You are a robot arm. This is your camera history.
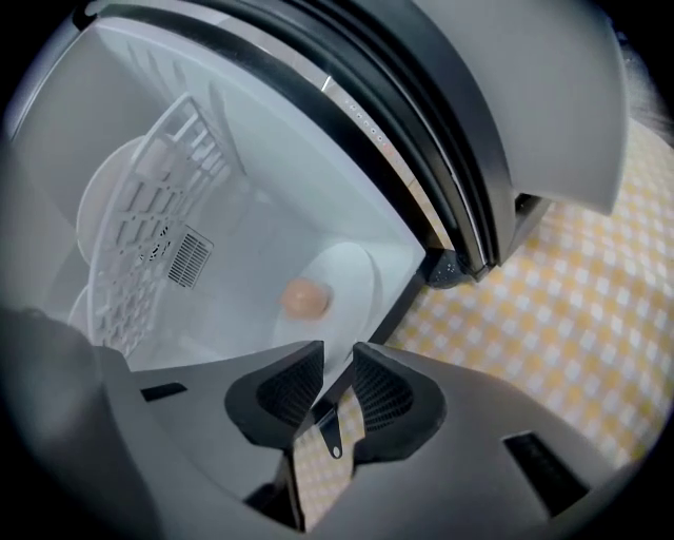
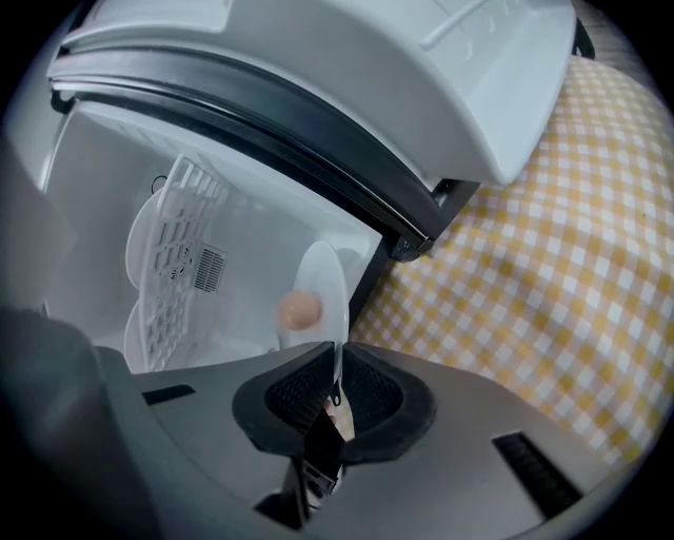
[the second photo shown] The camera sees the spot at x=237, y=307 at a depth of 30.9 centimeters.
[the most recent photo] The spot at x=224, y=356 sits 28.7 centimeters from the camera.
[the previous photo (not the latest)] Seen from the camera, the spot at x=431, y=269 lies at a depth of 12.8 centimeters.
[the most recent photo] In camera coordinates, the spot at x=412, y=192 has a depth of 9.4 centimeters.
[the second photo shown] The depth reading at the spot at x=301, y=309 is 14.6 centimeters.
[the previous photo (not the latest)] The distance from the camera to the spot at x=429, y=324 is 13.1 centimeters.
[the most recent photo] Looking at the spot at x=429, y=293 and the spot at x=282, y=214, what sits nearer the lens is the spot at x=429, y=293.
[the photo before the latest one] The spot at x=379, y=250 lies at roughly 14.4 centimeters from the camera.
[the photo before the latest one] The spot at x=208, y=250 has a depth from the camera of 21.9 centimeters.
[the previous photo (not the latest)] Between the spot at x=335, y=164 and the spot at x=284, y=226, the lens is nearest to the spot at x=335, y=164.
